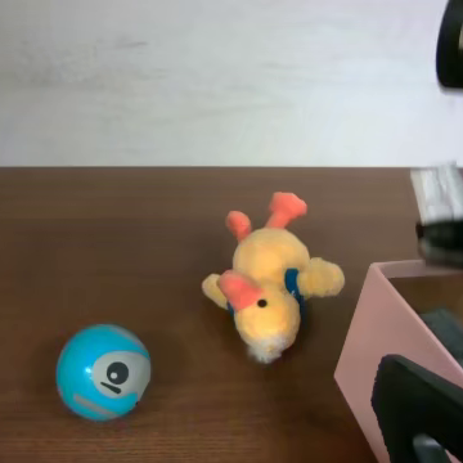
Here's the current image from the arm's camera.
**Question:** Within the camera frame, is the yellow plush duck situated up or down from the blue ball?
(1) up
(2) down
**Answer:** (1)

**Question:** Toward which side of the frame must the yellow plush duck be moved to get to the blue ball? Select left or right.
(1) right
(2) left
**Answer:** (2)

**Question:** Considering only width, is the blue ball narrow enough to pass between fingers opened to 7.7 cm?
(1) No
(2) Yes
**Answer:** (2)

